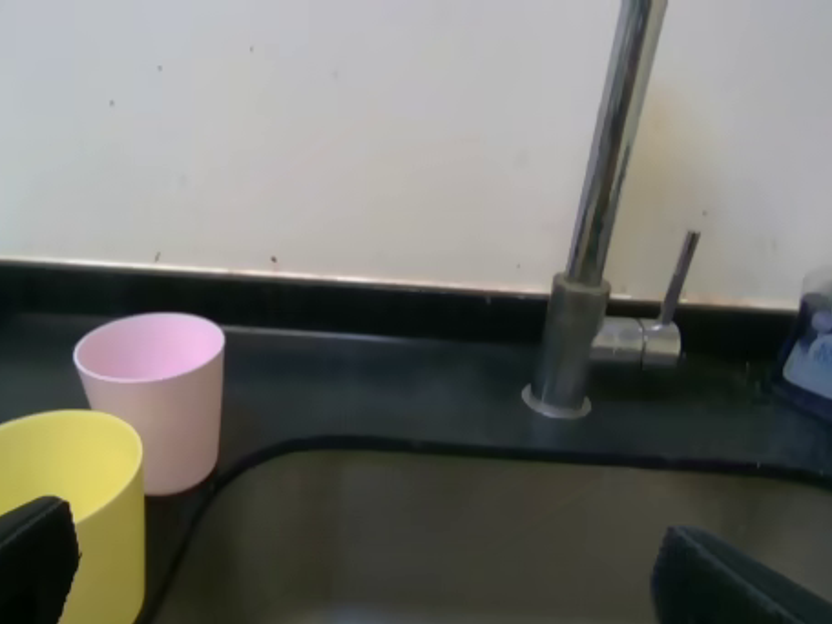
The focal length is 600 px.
[request] To spot the pink cup near column 150, row 358 near the end of an edge-to-edge sweep of the photo, should the sweep begin at the right or left edge?
[reply] right
[request] To make the faucet bump the yellow cup near column 64, row 453 by a sideways shove, should the shove go leftward or rightward, as the camera sees it?
[reply] leftward
[request] Where would the faucet land, top or bottom, once the image is given a quarter-turn clockwise?
[reply] bottom
[request] To focus on the yellow cup near column 64, row 453 instead of the faucet, should a photographer set the lens farther or nearer?
[reply] nearer
[request] Measuring the pink cup near column 150, row 358's sideways offset from the gripper along the camera's left-to-right axis, is it negative or positive?
[reply] negative
[request] Taking the top-left corner as the origin, which would have the minimum y pixel coordinate, the yellow cup near column 64, row 453 or the faucet?
[reply] the faucet
